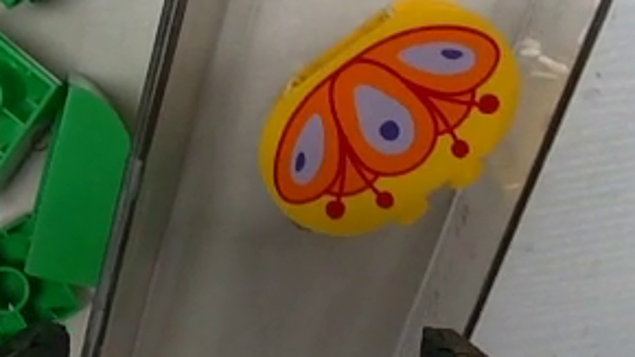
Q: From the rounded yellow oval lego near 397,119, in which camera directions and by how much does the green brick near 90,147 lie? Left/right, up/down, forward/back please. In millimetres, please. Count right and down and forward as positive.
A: [-71, 5, 9]
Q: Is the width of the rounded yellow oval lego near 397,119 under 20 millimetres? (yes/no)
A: No
